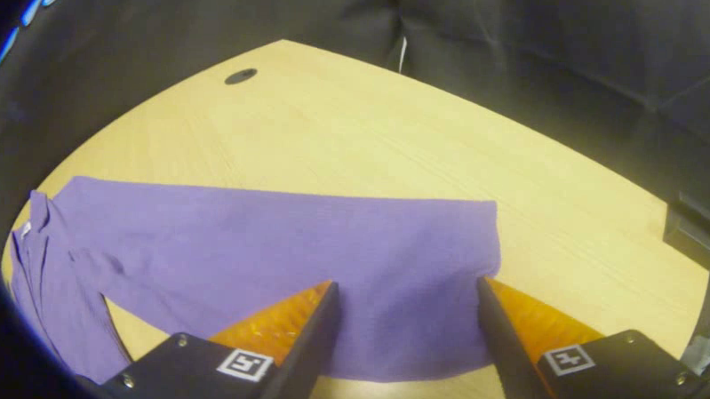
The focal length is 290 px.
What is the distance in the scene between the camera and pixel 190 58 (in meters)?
0.436

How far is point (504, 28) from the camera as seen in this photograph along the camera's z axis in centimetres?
28.1

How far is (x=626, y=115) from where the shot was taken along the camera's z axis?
0.284 meters

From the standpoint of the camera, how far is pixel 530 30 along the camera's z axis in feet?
0.877

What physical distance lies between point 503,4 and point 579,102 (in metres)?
0.205

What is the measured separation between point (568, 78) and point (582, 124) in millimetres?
91

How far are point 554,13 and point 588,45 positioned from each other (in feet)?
0.253

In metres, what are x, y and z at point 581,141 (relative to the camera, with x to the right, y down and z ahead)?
(0.362, -0.100, 0.343)

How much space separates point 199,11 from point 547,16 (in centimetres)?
60.9

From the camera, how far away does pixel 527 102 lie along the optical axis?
33.6cm

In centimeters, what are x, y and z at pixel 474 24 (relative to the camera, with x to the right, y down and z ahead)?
(15.4, -27.3, 29.5)

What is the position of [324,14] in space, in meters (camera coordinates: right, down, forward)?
(-0.063, -0.326, 0.361)

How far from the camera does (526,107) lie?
0.342 m

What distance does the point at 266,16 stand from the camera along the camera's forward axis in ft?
1.223

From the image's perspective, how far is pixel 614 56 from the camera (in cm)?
23.6

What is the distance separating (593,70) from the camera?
266 mm
